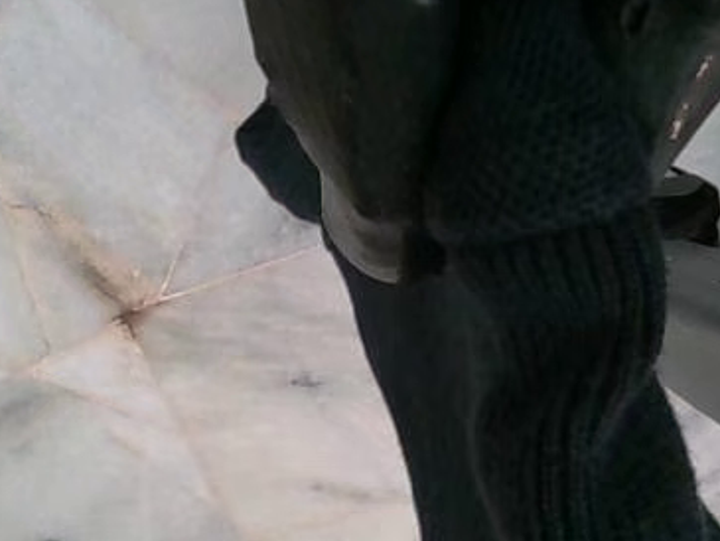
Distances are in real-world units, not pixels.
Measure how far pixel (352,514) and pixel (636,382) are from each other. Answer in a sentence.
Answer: Pixel (636,382) lies at a distance from pixel (352,514) of about 1008 mm.
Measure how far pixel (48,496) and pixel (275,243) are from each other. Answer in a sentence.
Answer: Pixel (275,243) lies at a distance from pixel (48,496) of about 434 mm.
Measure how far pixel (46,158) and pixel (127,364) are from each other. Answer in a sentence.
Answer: Pixel (127,364) lies at a distance from pixel (46,158) of about 240 mm.
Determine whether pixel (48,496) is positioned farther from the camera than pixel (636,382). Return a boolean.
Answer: True
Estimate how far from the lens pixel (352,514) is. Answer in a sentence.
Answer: Pixel (352,514) sits 1018 mm from the camera.
